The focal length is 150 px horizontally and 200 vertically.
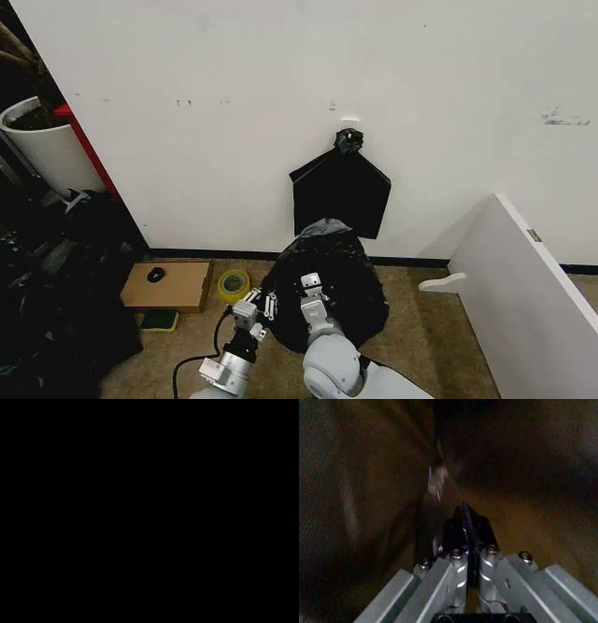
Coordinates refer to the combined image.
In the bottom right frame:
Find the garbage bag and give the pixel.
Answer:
(432, 515)

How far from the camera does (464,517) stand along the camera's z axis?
0.125 m
